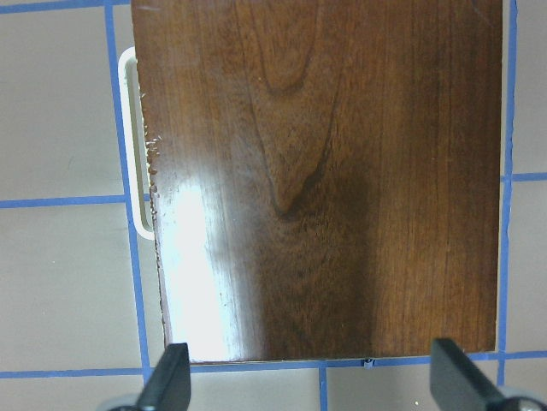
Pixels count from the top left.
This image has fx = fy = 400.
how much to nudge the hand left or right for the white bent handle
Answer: It comes to 13.9 centimetres left.
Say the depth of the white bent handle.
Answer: Close to 33.7 centimetres.
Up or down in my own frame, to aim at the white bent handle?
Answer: Looks like up.
